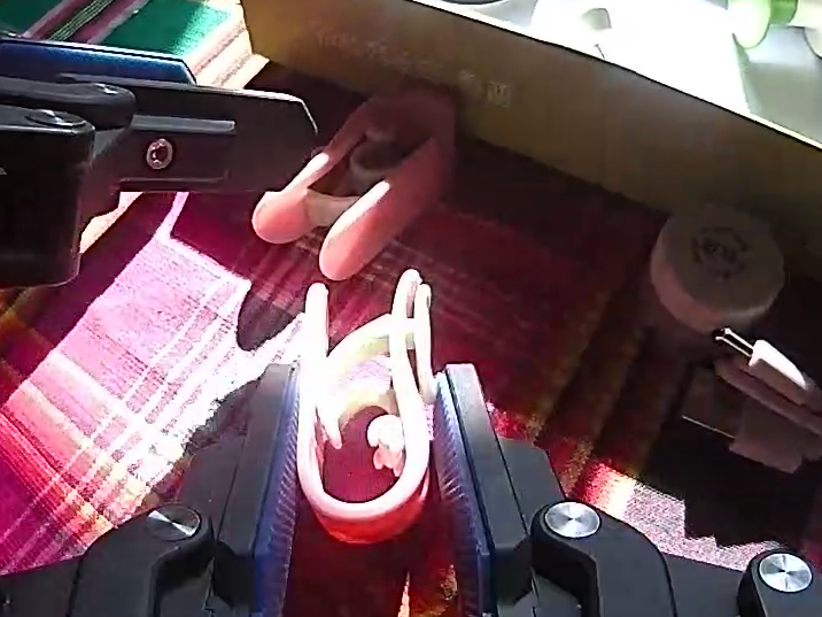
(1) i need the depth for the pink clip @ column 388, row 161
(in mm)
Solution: 152
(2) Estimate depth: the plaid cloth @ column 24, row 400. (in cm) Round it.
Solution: 14
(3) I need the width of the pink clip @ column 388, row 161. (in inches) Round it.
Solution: 1
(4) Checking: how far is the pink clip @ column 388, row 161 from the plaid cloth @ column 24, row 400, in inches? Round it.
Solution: 4
